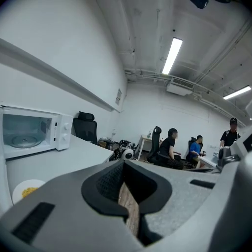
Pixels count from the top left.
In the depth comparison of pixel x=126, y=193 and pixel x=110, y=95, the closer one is pixel x=126, y=193.
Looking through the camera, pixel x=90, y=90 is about 4.1 ft away.
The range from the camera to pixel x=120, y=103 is 9.9 ft.
